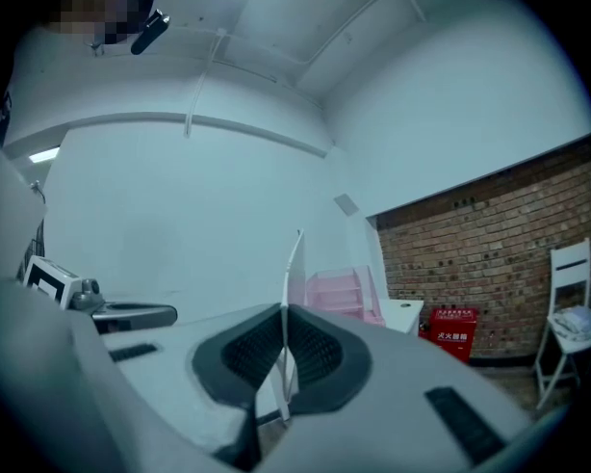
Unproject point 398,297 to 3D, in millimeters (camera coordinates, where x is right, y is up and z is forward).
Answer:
(930, -545, 1100)

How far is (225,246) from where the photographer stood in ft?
2.391

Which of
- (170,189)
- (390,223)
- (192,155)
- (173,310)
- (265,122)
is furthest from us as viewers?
(390,223)

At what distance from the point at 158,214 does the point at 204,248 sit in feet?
0.993

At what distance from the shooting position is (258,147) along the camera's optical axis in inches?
38.35

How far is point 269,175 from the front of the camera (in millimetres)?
973

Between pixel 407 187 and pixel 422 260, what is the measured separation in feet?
1.934

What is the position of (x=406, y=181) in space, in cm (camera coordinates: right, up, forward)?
(84.2, 41.1, 91.1)

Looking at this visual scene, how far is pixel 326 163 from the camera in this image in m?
1.362

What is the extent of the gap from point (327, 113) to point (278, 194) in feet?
4.656

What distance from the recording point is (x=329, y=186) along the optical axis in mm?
1311

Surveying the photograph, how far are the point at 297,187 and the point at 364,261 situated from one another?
0.848 metres

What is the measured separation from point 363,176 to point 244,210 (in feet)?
3.542

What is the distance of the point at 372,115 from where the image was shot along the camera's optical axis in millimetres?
1025

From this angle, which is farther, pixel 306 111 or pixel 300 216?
pixel 306 111

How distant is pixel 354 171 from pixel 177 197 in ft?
4.682

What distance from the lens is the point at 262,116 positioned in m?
0.975

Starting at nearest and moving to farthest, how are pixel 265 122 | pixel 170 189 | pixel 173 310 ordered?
pixel 173 310, pixel 170 189, pixel 265 122

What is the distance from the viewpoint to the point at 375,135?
1.049 m

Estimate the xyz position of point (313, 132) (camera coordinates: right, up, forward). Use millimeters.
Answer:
(186, 1053, 1283)

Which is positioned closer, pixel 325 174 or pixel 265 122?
pixel 265 122

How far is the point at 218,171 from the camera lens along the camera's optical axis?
30.72 inches

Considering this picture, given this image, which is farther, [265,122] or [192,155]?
[265,122]
